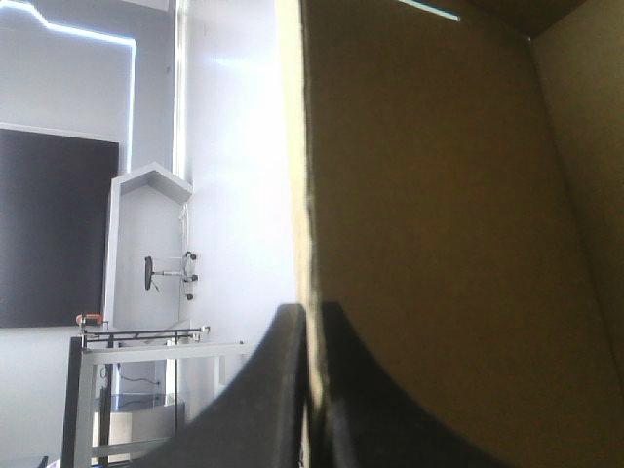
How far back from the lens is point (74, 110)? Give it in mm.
around 4474 millimeters

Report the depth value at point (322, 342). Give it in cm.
around 9.6 centimeters

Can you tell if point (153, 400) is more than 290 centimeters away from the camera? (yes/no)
yes

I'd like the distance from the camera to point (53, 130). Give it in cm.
around 435.5 centimeters

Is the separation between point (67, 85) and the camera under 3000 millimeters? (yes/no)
no

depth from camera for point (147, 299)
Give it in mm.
around 4688 millimeters

